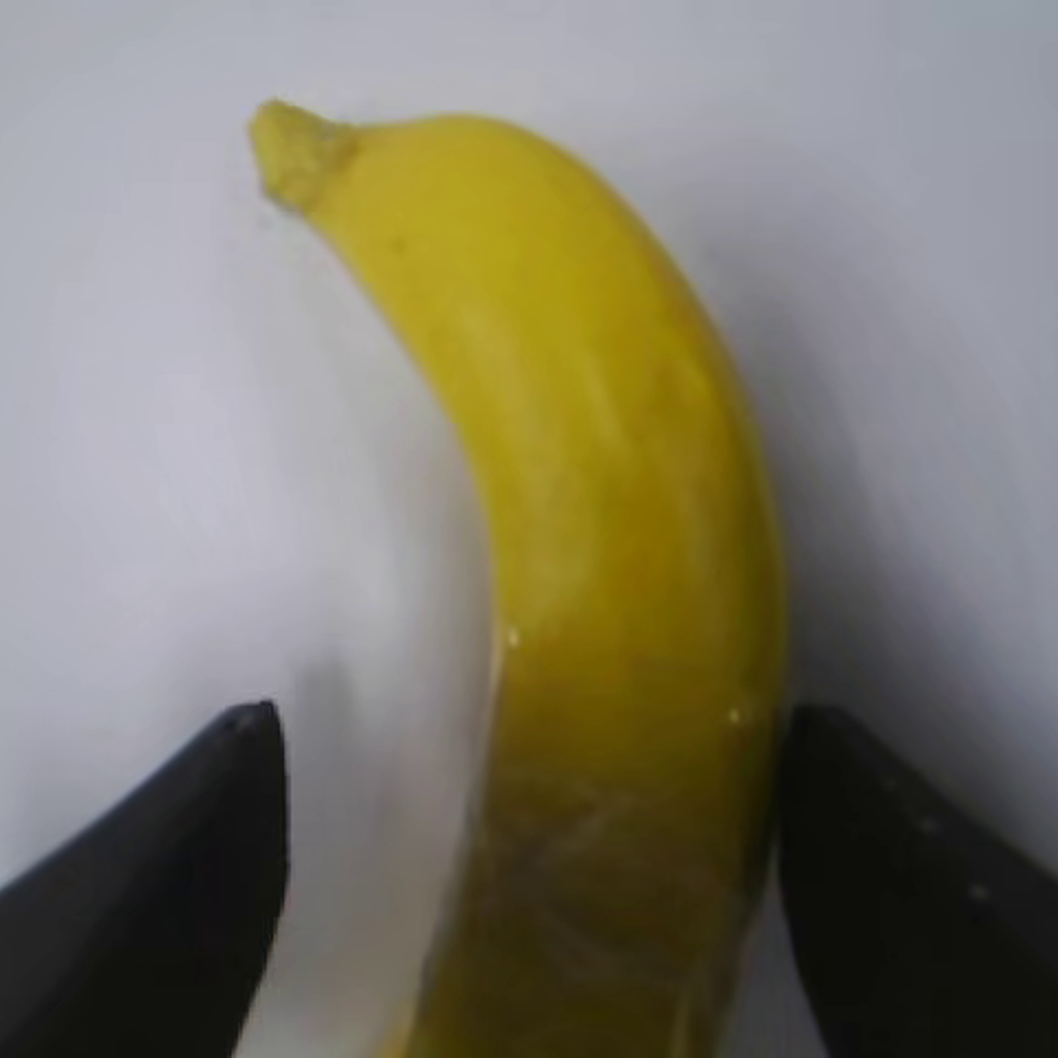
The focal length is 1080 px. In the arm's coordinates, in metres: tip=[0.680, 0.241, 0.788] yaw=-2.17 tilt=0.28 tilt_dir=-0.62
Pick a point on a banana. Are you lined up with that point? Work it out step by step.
Banana: at (605, 638)
Going straight down, the gripper lands at: (533, 790)
Offset right in the image: about 0.007 m
Offset up in the image: about 0.020 m
Image right, in the arm's axes = (cos(yaw), sin(yaw)) = (cos(-2.17), sin(-2.17)) = (-0.564, -0.826)
Image up, in the arm's axes = (-sin(yaw), cos(yaw)) = (0.826, -0.564)
Move = offset right * image right + offset up * image up = 0.007 * (-0.564, -0.826) + 0.020 * (0.826, -0.564) = (0.013, -0.017) m
Target = tip + move = (0.680, 0.241) + (0.013, -0.017) = (0.693, 0.224) m
Distance to move = sqrt(0.013^2 + (-0.017)^2) = 0.021 m
Lined up (within 0.02 m)? 0.021 >= 0.02, so no
